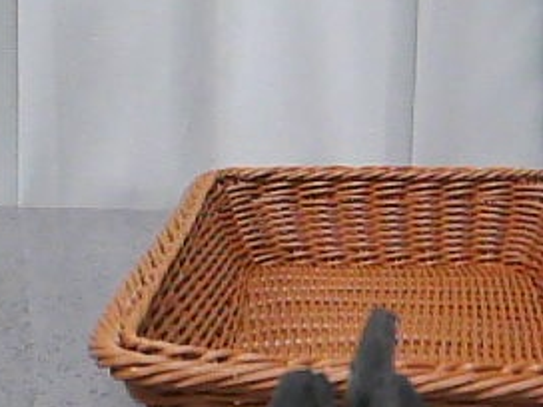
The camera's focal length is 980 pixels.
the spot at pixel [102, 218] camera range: 79.0 cm.
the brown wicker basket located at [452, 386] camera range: 29.4 cm.
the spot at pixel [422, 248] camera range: 61.4 cm.
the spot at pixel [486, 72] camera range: 76.5 cm.
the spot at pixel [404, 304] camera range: 54.2 cm.
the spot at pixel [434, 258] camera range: 61.4 cm.
